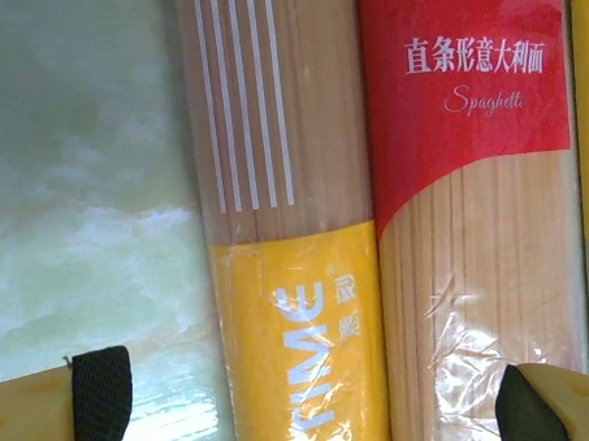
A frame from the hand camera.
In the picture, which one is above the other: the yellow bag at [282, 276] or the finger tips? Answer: the yellow bag at [282, 276]
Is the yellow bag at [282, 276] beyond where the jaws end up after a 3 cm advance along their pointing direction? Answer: yes
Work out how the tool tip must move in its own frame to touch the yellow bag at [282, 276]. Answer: 0.010 m to the left, 0.031 m down, 0.063 m forward
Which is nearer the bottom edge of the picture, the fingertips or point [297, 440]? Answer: point [297, 440]
